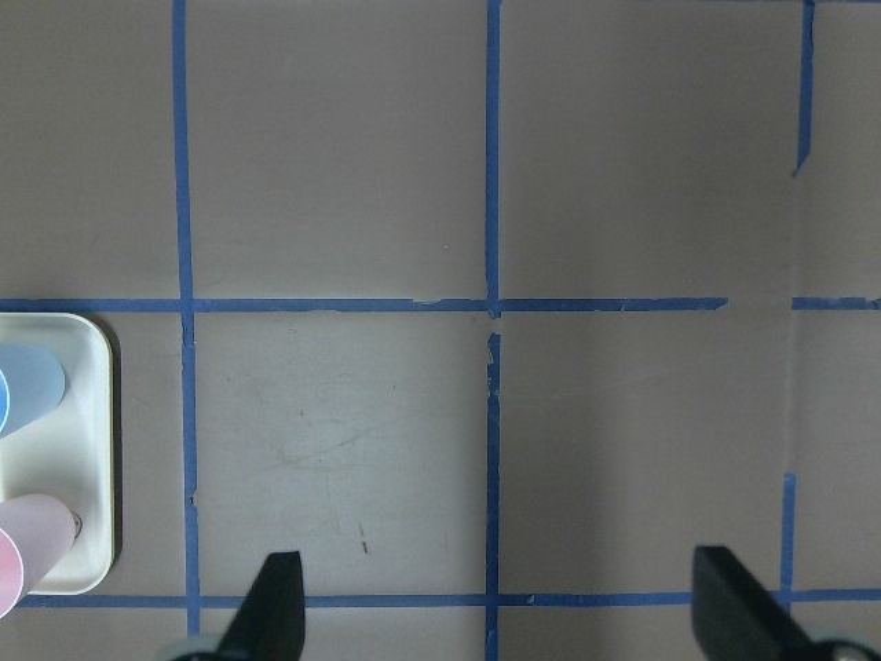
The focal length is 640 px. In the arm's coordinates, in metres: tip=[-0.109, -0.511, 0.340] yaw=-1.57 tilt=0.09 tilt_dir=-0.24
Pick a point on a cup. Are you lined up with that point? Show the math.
Cup: pixel (32, 372)
Where the gripper would land: (454, 395)
Error right in the picture ≈ -0.302 m
Error up in the picture ≈ 0.029 m
Picture right, in the arm's axes = (cos(yaw), sin(yaw)) = (cos(-1.57), sin(-1.57)) = (0.001, -1.000)
Picture up, in the arm's axes = (-sin(yaw), cos(yaw)) = (1.000, 0.001)
Move = error right × picture right + error up × picture up = -0.302 × (0.001, -1.000) + 0.029 × (1.000, 0.001) = (0.029, 0.302) m
Goal = tip + move = (-0.109, -0.511) + (0.029, 0.302) = (-0.080, -0.209) m
Distance to move = √(0.029² + 0.302²) = 0.303 m
Lined up (within 0.02 m)? 0.303 ≥ 0.02, so no
